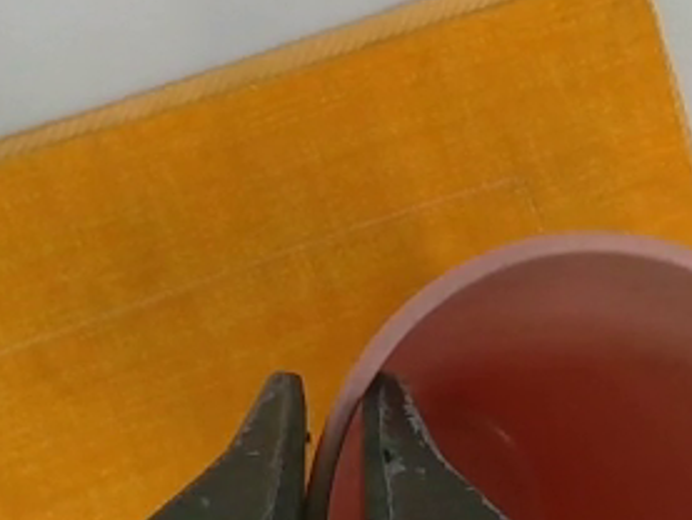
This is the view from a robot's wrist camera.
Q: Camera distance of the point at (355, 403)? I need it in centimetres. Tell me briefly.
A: About 13.6 centimeters from the camera.
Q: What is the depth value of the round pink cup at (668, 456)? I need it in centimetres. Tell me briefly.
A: I'd say 18.0 centimeters.
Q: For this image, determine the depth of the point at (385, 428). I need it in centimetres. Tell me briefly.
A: 12.0 centimeters, roughly.
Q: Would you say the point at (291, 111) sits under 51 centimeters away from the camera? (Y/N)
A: Y.
